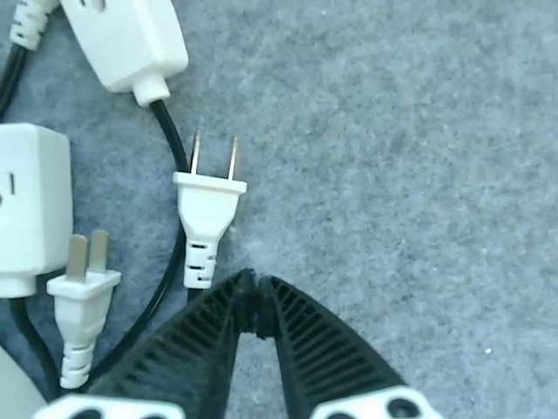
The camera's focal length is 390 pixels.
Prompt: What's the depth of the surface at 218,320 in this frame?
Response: Roughly 103 mm.

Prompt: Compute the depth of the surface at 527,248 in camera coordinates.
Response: Roughly 139 mm.

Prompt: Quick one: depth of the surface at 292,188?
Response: Roughly 142 mm.

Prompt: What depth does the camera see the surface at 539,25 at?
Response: Roughly 142 mm.

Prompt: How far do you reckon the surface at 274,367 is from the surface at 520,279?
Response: Roughly 92 mm.

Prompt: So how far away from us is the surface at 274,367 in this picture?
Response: Roughly 139 mm.

